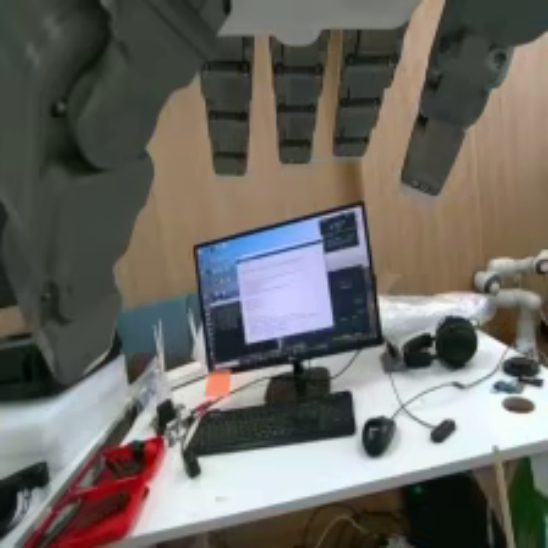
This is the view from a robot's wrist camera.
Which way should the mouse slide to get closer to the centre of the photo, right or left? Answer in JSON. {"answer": "left"}
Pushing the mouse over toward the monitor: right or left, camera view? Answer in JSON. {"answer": "left"}
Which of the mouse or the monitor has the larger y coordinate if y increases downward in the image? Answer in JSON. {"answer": "the mouse"}
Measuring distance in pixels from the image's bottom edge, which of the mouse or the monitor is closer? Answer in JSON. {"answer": "the mouse"}
